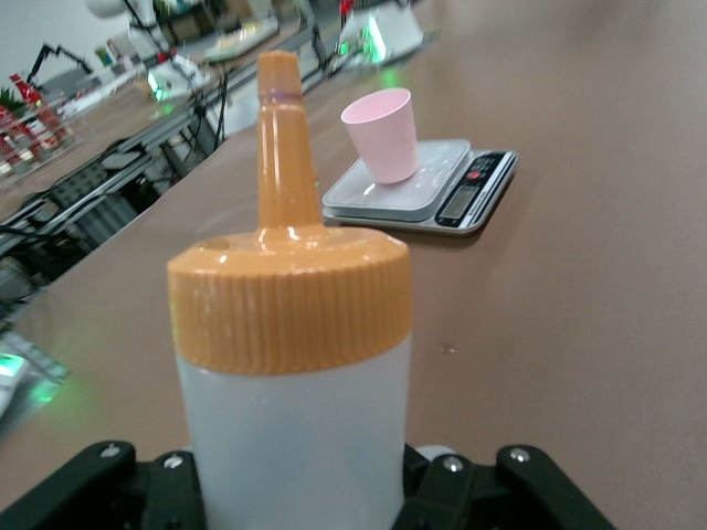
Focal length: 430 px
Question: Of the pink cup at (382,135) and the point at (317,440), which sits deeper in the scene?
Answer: pink cup at (382,135)

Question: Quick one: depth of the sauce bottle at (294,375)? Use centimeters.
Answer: 7.7

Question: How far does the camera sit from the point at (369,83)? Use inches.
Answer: 36.2

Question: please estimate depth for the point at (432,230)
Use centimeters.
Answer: 43.7

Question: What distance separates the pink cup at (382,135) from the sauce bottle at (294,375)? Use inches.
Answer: 15.5

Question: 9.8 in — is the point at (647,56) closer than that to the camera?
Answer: No.

